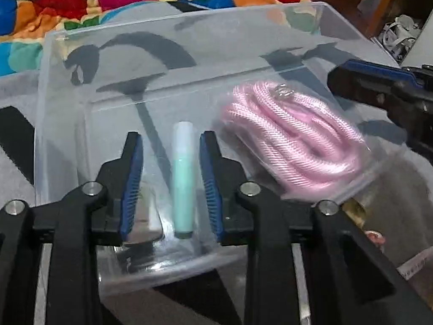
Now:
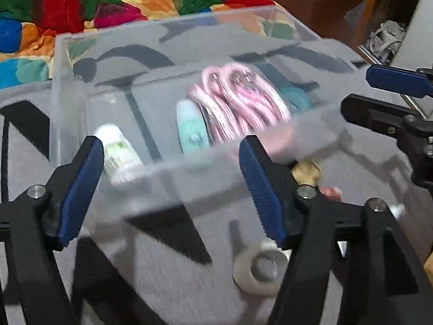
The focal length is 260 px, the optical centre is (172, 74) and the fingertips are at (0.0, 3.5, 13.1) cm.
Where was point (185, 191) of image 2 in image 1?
[217, 251]
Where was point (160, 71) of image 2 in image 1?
[180, 74]
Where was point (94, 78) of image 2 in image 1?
[96, 75]
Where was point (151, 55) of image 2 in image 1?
[165, 45]
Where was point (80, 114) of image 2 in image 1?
[77, 131]
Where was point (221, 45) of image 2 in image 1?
[246, 38]
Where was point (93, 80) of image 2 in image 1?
[95, 79]
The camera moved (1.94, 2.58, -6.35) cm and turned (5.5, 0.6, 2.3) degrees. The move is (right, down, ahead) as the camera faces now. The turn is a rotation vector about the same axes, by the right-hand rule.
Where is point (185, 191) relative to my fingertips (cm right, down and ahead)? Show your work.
In image 1: (217, 251)
Lens distortion: too large to triangulate
Estimated depth: about 16.9 cm
Right of the camera: about 0.9 cm
Down from the camera: about 8.1 cm
From the fingertips = (right, down, depth) - fingertips = (0.9, 8.1, 16.9) - (0.0, 3.5, 13.1) = (0.9, 4.6, 3.8) cm
If I closed now, would that point be between the fingertips? no
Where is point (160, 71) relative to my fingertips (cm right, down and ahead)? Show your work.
In image 1: (180, 74)
Lens distortion: small
Without the rotation = (180, 74) rotated by (-5.5, -0.6, -2.3) degrees = (178, 99)
Parallax in y = 99 - 71 = 28 px
Pixels from centre = 99 - 74 = 25 px
Depth = (focal length * move down - pixels from centre * move ahead) / parallax = (260 * 2.58 - 25 * (-6.35)) / 28 = (670.8 - (-158.75)) / 28 = 829.55 / 28 = 29.6 cm
Right of the camera = (x - centre x) * depth / focal length = (160 - 172) * 29.6 / 260 = -1.4 cm
Down from the camera = (y - centre y) * depth / focal length = (71 - 74) * 29.6 / 260 = -0.3 cm
From the fingertips = (right, down, depth) - fingertips = (-1.4, -0.3, 29.6) - (0.0, 3.5, 13.1) = (-1.4, -3.8, 16.5) cm
If I closed now, would that point be between the fingertips? no
